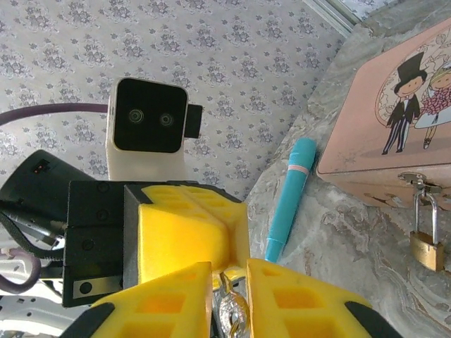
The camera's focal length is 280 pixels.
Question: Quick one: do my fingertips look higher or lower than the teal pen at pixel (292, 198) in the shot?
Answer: The fingertips are lower in the shot.

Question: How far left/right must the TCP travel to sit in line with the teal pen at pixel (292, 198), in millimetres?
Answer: From here, 117 millimetres right.

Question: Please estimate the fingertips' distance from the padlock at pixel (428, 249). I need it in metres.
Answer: Around 0.236 metres, I'd say.

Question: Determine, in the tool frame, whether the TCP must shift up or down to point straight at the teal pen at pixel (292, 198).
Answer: Move down.

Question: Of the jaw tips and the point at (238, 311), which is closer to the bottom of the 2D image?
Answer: The point at (238, 311) is closer to the bottom edge than the jaw tips.

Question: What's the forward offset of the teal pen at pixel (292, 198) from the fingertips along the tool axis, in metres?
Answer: Approximately 0.346 metres.

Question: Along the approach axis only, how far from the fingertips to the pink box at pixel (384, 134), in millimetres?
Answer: About 191 millimetres.

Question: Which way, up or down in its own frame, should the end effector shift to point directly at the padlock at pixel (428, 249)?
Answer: Go down.

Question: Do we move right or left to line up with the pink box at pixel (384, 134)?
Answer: Right for the pink box at pixel (384, 134).

